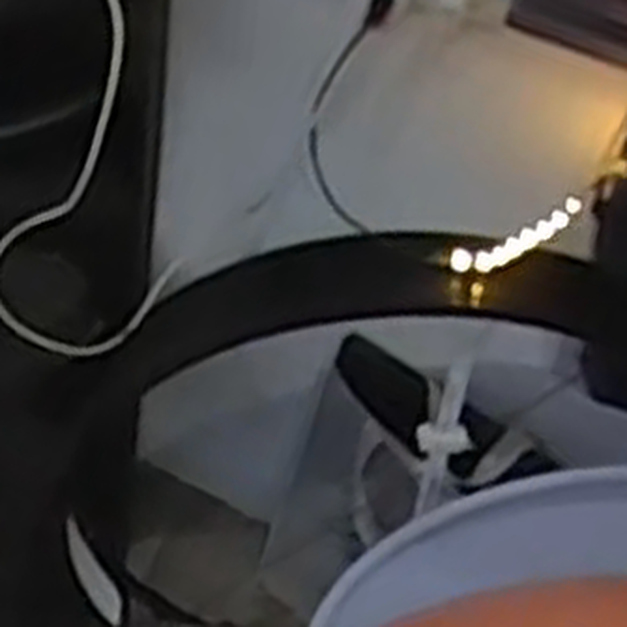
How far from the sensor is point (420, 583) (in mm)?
1214

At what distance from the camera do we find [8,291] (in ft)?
3.432

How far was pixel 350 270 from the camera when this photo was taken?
1.056 metres

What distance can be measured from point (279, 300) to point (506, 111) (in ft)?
0.774

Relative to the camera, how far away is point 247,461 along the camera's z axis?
1.572m

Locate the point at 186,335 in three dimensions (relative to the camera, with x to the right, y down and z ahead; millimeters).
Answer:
(-97, 17, 1096)

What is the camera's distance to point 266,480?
1592 millimetres

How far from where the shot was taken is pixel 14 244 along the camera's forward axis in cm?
101.6

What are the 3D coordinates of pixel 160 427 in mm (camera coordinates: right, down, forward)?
(-167, 124, 1573)

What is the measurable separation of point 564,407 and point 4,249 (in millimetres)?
539

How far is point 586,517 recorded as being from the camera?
3.833ft

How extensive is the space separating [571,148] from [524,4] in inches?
6.23

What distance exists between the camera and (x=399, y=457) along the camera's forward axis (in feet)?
4.598

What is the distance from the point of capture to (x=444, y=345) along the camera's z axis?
1.316 meters

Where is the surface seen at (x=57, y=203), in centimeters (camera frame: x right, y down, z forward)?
(-17.2, -7.4, 95.5)
